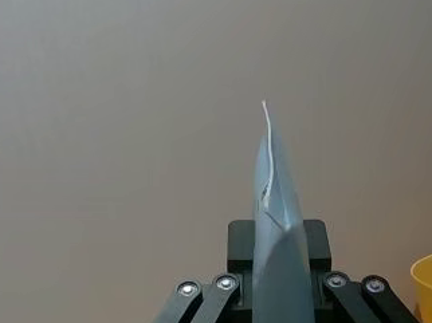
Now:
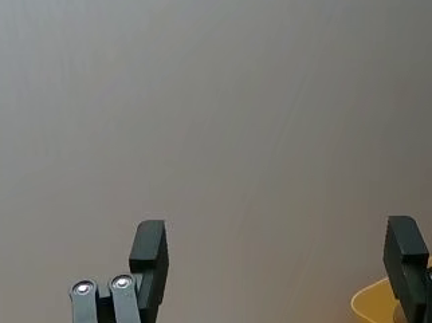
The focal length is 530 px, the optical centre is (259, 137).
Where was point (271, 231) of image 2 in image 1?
[333, 197]
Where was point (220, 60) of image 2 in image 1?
[286, 26]
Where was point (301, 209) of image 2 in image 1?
[362, 177]
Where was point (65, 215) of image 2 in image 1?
[136, 173]
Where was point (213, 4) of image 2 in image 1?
out of view
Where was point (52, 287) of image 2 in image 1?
[124, 243]
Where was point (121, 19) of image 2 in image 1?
out of view
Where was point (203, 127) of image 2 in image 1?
[269, 92]
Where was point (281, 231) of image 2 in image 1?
[342, 198]
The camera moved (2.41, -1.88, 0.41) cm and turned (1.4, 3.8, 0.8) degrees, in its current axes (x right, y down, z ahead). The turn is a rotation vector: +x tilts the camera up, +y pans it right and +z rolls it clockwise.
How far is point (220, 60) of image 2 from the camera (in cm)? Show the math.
Match in image 1: (286, 26)
Lens distortion: small
Corrected for the turn = (286, 26) rotated by (-1.4, -3.8, -0.8) degrees = (249, 39)
Shift in x = 249 − 220 = 29 px
Pixels from centre = 249 − 259 = -10 px
Depth = (focal length × move right − pixels from centre × move ahead) / shift = (530 × 2.41 − (-10) × 0.41) / 29 = (1277.3 − (-4.1)) / 29 = 1281.4 / 29 = 44.2 cm
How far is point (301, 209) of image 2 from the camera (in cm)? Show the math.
Match in image 1: (362, 177)
Lens distortion: small
Corrected for the turn = (362, 177) rotated by (-1.4, -3.8, -0.8) degrees = (327, 188)
Shift in x = 327 − 301 = 26 px
Pixels from centre = 327 − 259 = 68 px
Depth = (focal length × move right − pixels from centre × move ahead) / shift = (530 × 2.41 − 68 × 0.41) / 26 = (1277.3 − 27.88) / 26 = 1249.42 / 26 = 48.1 cm
